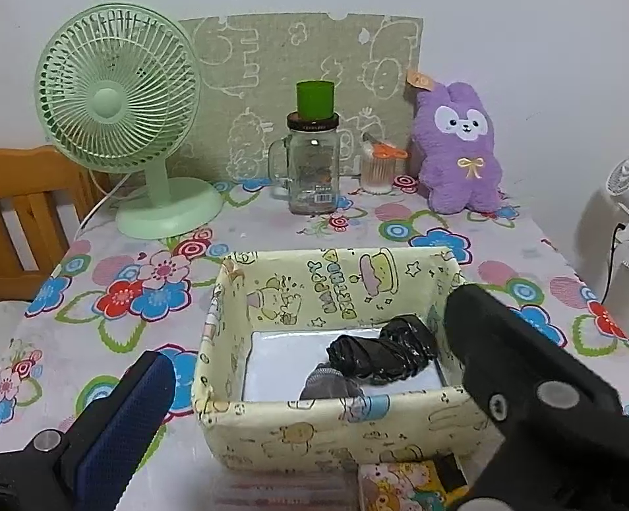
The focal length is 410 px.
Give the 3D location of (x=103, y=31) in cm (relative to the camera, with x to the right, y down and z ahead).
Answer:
(-23.6, -24.0, 35.1)

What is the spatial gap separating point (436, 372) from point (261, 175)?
0.485 metres

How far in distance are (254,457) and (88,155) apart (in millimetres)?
405

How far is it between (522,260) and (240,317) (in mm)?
368

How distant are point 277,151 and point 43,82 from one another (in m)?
0.400

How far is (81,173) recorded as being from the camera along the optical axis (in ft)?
2.054

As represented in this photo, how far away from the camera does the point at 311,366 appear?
0.351 metres

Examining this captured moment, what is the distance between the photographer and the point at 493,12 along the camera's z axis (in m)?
0.550

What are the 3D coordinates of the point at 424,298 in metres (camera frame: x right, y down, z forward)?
(0.100, 0.040, 0.360)

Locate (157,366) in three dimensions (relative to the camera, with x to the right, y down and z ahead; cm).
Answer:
(-4.3, 3.1, 10.3)

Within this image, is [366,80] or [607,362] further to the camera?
[366,80]

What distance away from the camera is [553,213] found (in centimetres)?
78.2

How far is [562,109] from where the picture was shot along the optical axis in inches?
25.50

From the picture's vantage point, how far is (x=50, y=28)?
509 millimetres

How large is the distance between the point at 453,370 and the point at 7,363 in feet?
1.488

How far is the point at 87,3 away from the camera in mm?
499

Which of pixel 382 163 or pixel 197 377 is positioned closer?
pixel 197 377

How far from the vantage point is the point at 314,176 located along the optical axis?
22.02 inches

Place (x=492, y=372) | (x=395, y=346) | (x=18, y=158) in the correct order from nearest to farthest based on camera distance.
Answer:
(x=492, y=372)
(x=395, y=346)
(x=18, y=158)

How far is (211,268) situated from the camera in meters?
0.488

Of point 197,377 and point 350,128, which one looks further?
point 350,128

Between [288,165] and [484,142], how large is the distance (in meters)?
0.304

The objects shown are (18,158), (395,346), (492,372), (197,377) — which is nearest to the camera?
(492,372)
